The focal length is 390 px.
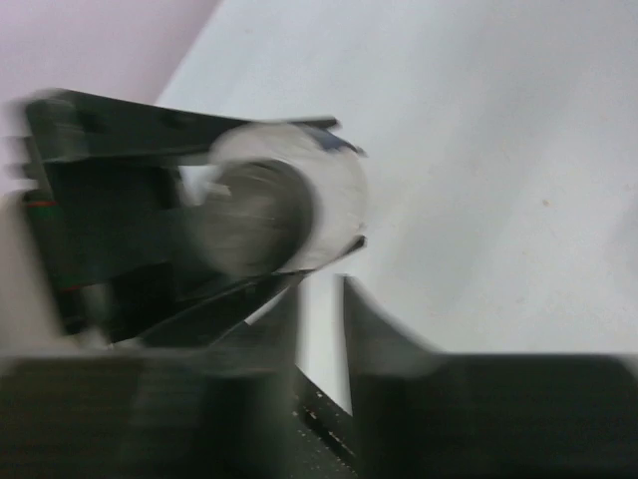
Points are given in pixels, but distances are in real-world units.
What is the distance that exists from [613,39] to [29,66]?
2.275ft

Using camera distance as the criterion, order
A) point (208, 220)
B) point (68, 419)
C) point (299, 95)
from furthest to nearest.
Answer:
point (299, 95), point (208, 220), point (68, 419)

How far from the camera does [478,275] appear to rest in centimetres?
33.3

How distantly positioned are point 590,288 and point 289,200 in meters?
0.29

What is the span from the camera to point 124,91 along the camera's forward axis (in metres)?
0.63

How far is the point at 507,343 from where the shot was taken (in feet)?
1.01

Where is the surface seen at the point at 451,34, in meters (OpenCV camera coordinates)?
(0.137, -0.223, 0.414)

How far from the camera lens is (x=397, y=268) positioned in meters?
0.37

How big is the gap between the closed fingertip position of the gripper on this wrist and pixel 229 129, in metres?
0.08

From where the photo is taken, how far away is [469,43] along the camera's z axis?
40.2 centimetres

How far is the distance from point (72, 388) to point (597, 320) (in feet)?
1.12

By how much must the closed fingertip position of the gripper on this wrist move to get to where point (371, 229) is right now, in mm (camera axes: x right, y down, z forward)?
(49, -30, 243)

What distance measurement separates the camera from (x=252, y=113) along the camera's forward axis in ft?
1.71

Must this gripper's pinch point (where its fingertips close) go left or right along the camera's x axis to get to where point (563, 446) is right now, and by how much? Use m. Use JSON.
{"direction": "right", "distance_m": 0.020}

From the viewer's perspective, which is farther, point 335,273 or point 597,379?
point 335,273

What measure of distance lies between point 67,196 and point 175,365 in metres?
0.12

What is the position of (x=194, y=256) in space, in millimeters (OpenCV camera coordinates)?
(-61, 7, 184)

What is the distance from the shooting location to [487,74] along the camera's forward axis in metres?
0.38

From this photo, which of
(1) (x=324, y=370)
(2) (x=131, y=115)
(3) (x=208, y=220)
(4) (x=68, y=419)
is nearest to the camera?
(4) (x=68, y=419)

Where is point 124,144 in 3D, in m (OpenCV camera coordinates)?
(-0.070, -0.034, 0.135)

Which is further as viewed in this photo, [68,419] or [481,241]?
[481,241]

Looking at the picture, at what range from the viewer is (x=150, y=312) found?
15.7 cm

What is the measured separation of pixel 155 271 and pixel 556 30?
411 mm

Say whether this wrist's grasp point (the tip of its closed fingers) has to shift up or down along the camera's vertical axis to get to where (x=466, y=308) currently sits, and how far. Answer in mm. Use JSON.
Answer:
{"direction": "down", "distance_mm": 40}

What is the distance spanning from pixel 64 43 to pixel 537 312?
26.88 inches

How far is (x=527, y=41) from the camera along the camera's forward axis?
373 millimetres
